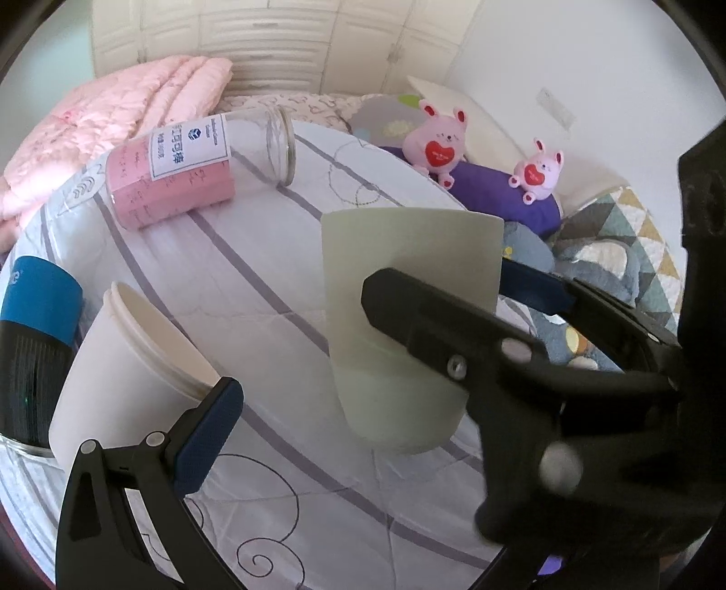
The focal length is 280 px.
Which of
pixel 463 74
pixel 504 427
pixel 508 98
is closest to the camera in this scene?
pixel 504 427

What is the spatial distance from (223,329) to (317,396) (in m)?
0.067

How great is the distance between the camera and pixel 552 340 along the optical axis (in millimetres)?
497

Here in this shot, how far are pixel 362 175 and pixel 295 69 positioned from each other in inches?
65.12

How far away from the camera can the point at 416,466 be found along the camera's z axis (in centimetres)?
13.8

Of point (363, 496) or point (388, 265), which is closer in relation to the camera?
point (388, 265)

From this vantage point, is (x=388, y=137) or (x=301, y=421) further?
(x=388, y=137)

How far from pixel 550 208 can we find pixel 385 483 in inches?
29.81

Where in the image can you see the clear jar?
(199, 164)

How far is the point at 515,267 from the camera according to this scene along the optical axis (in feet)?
0.394

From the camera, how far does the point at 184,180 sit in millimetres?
141

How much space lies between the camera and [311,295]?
172mm

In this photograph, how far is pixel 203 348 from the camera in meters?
0.141

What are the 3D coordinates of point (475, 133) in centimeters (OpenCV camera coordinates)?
(48.2, -67.3, 92.2)

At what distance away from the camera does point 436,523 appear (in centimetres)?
12.1

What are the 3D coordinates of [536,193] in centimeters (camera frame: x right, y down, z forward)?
(43.9, -25.7, 54.7)

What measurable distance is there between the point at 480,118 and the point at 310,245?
4.452 feet

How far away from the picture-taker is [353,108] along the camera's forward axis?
3.314 feet
